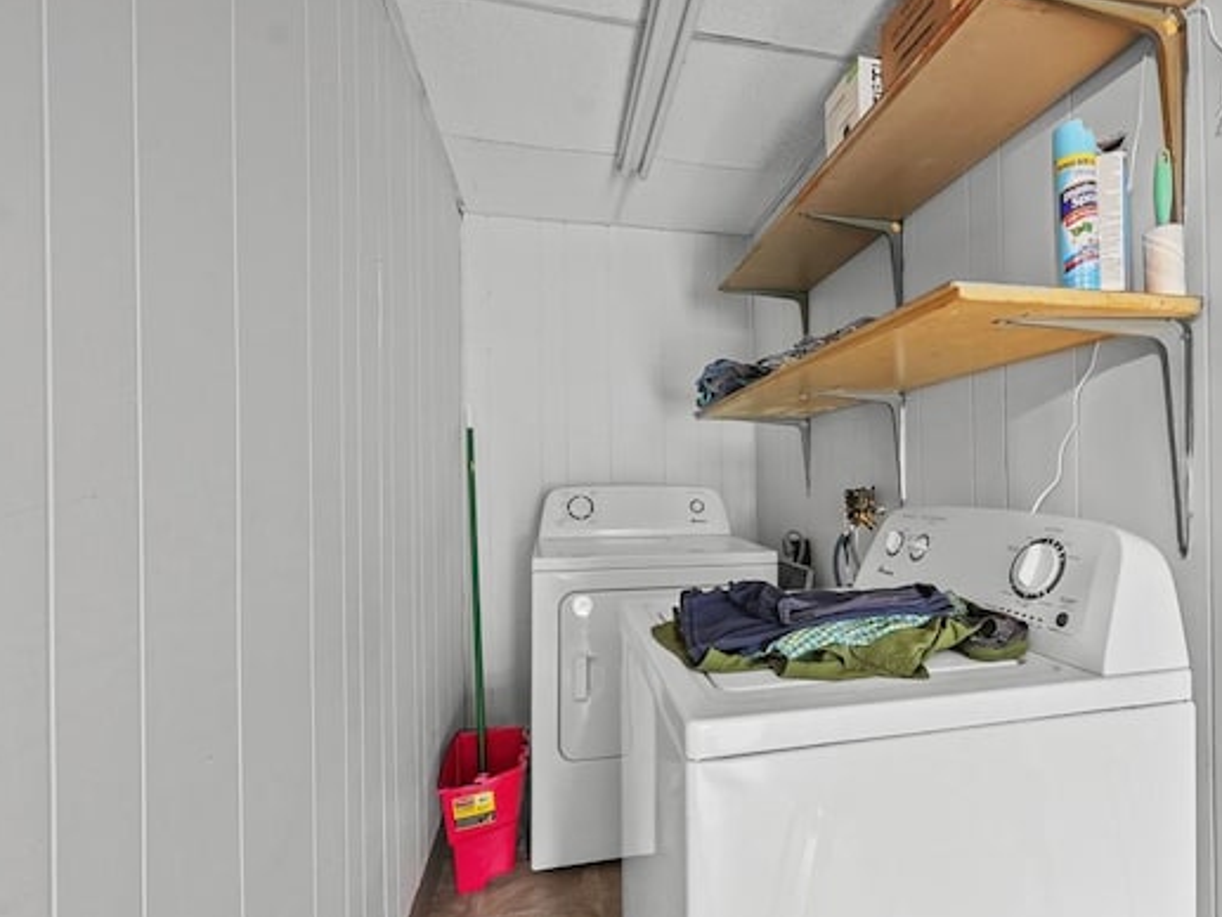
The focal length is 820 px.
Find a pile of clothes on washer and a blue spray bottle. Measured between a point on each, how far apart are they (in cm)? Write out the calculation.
Pile of clothes on washer: at (833, 632), depth ≈ 111.4 cm
Blue spray bottle: at (1076, 206), depth ≈ 113.6 cm
Offset in the image plane ≈ 67.7 cm
Depth offset = 113.6 − 111.4 = 2.2 cm
Distance = √(offset in the image plane² + depth offset²) = √(67.7² + 2.2²) = 67.7 cm
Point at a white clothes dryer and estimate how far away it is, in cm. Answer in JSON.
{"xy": [587, 641], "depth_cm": 218.2}
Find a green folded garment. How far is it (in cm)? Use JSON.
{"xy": [866, 648], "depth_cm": 109.9}
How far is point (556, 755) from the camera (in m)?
2.191
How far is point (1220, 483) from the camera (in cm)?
111.8
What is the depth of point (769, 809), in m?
0.923
